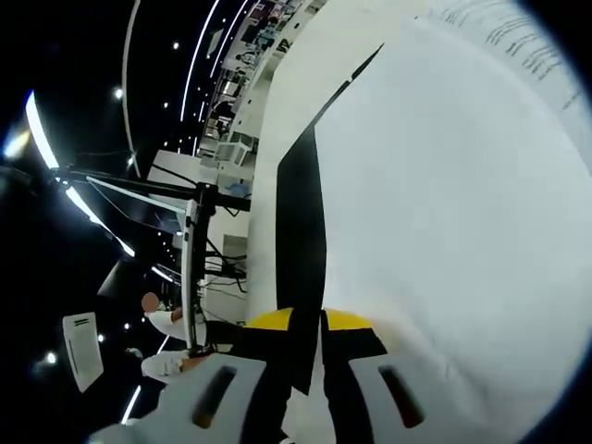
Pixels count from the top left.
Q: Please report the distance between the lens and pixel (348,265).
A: 13.5 cm
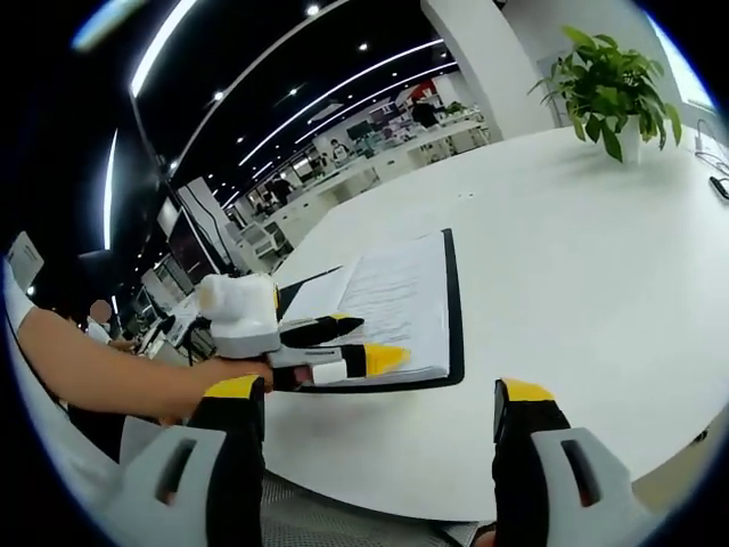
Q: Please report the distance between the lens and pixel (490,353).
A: 21.1 cm
